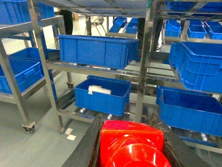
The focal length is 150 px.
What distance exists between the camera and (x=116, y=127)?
0.08 metres

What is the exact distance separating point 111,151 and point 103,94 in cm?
106.7

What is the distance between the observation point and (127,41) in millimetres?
853

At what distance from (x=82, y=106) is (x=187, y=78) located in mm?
832

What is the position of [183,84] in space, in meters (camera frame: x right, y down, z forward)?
(0.350, 0.004, 0.722)

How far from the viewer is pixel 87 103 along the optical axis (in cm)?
121.4

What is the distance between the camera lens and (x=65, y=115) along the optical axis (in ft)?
3.91

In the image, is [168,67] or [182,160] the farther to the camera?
[168,67]

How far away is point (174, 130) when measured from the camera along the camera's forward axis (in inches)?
43.55

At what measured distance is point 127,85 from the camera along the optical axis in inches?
54.29

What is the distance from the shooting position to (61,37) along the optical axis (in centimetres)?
96.3

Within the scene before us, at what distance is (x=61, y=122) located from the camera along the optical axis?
128.6 centimetres

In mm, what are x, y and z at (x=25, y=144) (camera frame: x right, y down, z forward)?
(-709, 505, 1252)

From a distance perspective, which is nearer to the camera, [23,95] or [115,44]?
[115,44]

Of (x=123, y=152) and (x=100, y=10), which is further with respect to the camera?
(x=100, y=10)

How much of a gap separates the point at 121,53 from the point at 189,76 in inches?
15.21

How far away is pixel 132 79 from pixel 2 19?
1.12 metres
